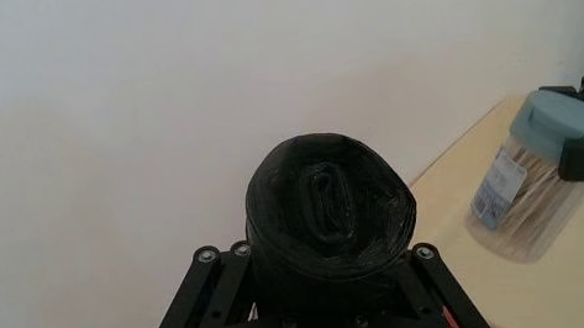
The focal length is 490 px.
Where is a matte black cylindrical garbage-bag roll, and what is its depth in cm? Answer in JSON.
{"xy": [330, 210], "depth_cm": 13.3}
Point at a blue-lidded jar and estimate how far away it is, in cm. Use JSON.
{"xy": [522, 204], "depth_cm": 24.2}
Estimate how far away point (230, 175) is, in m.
0.331
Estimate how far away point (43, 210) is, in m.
0.239
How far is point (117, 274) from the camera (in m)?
0.281
